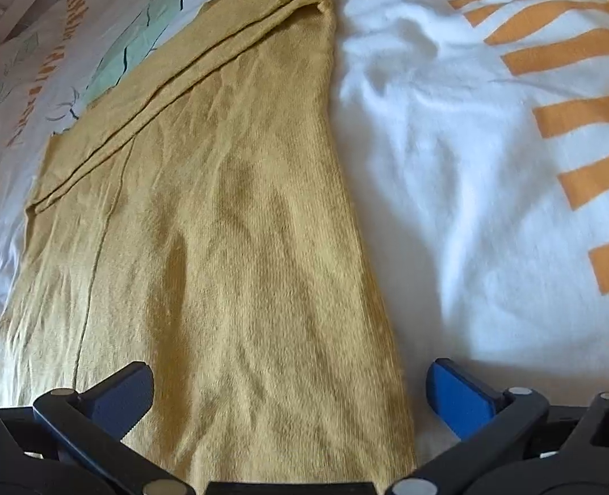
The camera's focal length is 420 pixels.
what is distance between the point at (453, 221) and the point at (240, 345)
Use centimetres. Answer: Approximately 9.2 centimetres.
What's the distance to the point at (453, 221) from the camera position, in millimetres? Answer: 138 millimetres or so.
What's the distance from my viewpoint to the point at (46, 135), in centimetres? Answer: Close to 55.2 centimetres.
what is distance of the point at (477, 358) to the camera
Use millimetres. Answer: 119 millimetres.
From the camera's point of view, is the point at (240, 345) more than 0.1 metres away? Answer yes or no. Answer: yes
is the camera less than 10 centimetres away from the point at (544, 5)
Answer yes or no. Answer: no
